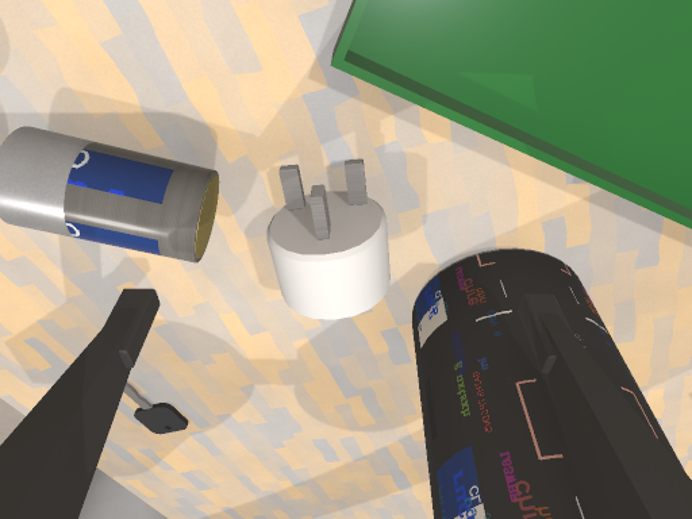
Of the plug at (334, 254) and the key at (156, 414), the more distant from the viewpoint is the key.
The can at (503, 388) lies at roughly 14 cm from the camera.
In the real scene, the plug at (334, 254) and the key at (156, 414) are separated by 19 cm, point to point.
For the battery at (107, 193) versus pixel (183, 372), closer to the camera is the battery at (107, 193).
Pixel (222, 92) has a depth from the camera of 15 cm.
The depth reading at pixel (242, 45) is 14 cm.
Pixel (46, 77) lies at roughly 15 cm from the camera.
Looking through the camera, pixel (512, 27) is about 13 cm away.
